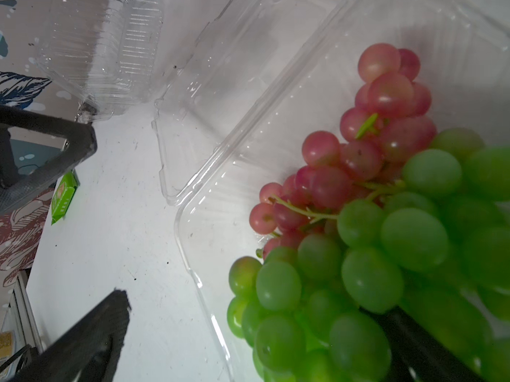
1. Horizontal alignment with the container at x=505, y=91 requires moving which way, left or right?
Right
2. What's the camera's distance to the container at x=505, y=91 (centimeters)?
Around 11.6 cm
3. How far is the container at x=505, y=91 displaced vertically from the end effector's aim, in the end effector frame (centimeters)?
Up: 6.5 cm
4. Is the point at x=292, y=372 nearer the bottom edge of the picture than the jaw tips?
Yes
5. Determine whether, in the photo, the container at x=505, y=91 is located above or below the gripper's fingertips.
Above
